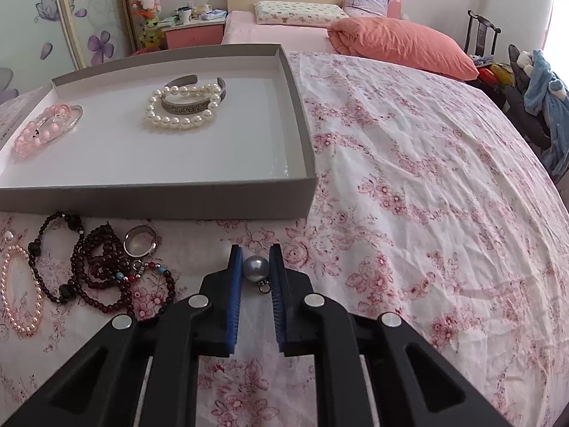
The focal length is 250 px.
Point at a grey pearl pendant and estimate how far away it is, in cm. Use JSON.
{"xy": [255, 266], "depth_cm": 11.9}
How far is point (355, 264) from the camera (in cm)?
12.4
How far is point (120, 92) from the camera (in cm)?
24.9
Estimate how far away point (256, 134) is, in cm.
19.0
